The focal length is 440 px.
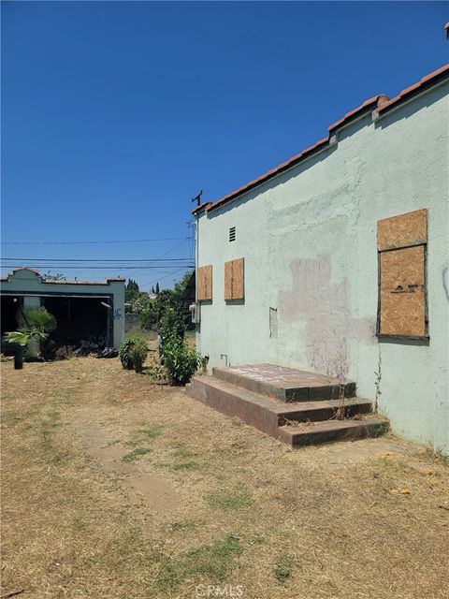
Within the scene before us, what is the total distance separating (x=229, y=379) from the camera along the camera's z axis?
26.2 feet

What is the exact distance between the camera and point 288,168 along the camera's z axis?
8.22 m

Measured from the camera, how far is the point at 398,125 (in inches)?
222

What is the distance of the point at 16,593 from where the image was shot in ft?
8.69

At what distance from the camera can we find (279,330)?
8594 millimetres

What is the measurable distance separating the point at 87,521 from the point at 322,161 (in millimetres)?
6178

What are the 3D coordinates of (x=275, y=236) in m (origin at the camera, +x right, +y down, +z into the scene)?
(1.02, -1.26, 8.73)

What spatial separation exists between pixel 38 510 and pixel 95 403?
17.3 feet

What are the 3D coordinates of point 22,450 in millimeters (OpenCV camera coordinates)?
(-2698, 2022, 5844)

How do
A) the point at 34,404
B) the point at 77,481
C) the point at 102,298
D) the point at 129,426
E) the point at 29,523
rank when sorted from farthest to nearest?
the point at 102,298 → the point at 34,404 → the point at 129,426 → the point at 77,481 → the point at 29,523

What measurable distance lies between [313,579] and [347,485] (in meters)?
1.55

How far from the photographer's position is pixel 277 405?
5.93 m

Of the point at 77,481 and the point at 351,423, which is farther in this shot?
the point at 351,423

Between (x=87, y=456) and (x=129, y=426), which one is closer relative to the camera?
(x=87, y=456)

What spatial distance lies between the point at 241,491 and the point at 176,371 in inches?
268

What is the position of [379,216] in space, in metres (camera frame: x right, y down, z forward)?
(2.11, -1.13, 5.95)

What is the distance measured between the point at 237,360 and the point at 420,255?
5.98 meters

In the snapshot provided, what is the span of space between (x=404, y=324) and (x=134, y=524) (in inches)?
152

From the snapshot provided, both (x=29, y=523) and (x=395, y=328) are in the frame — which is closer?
(x=29, y=523)

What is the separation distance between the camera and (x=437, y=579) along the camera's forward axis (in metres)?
2.70

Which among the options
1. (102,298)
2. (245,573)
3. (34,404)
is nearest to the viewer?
(245,573)

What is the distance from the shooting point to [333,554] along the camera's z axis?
2.99 m

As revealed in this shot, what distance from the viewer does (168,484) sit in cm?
436
